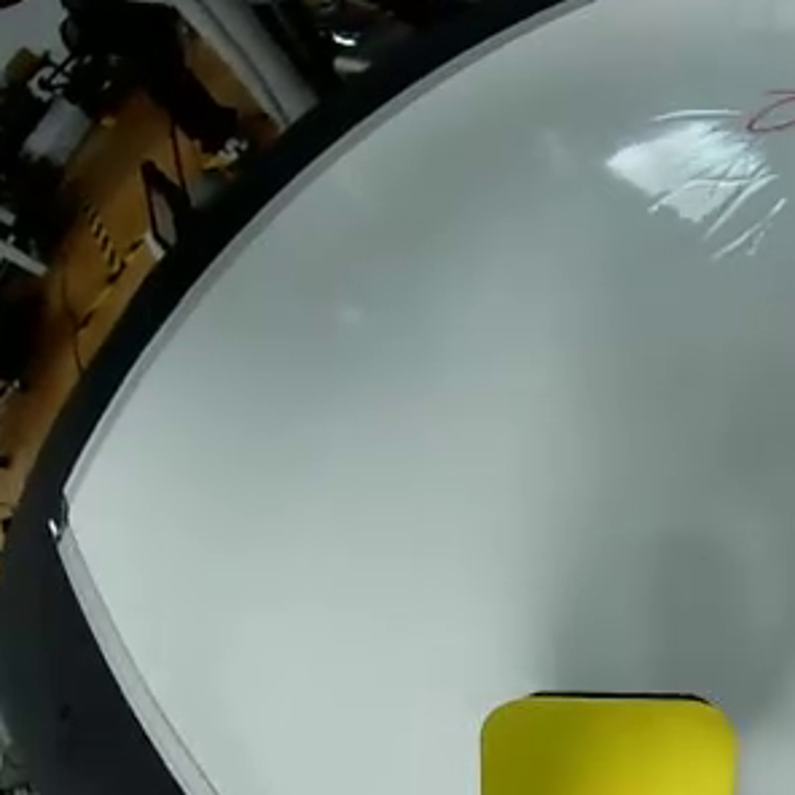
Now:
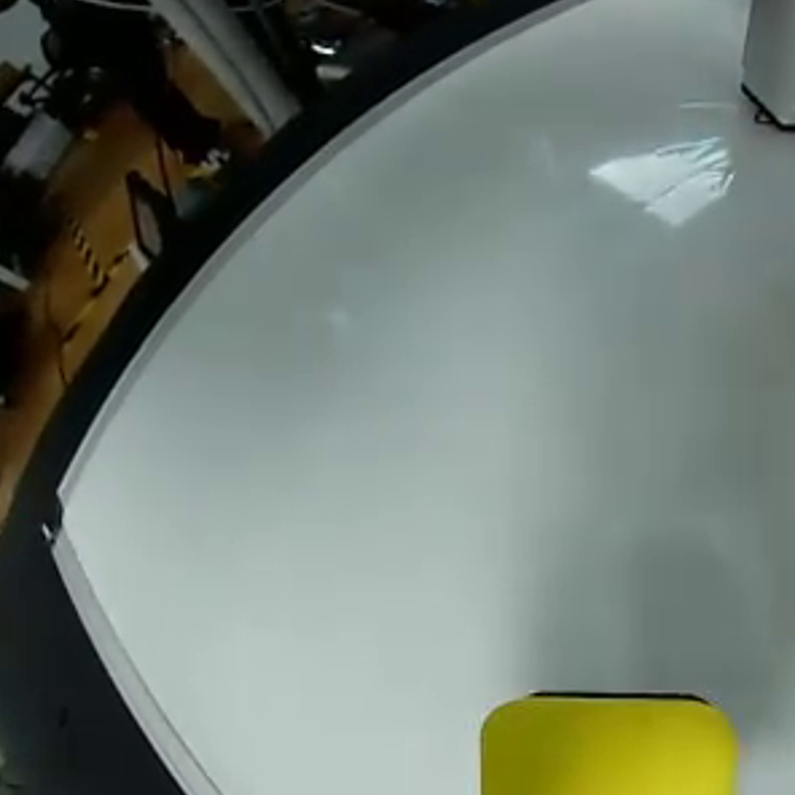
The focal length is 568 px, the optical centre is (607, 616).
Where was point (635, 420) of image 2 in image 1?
[643, 421]
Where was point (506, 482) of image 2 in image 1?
[513, 480]
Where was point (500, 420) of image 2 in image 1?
[509, 418]
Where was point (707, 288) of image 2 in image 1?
[719, 291]
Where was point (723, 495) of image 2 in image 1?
[730, 499]
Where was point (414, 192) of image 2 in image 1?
[428, 187]
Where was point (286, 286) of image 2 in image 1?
[297, 278]
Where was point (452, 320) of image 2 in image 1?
[463, 317]
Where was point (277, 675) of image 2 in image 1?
[281, 667]
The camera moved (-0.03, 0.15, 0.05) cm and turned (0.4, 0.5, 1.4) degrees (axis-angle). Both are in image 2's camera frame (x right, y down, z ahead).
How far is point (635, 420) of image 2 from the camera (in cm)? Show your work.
In image 1: (643, 421)
Lens distortion: too large to triangulate
Depth by eye ≈ 16.5 cm
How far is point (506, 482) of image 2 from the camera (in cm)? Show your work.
In image 1: (513, 480)
Lens distortion: small
With the camera's turn undone = (513, 480) rotated by (-0.4, -0.5, -1.4) degrees = (505, 486)
Parallax in y = 486 − 482 = 4 px, too small to triangulate
Depth by eye ≈ 16.7 cm
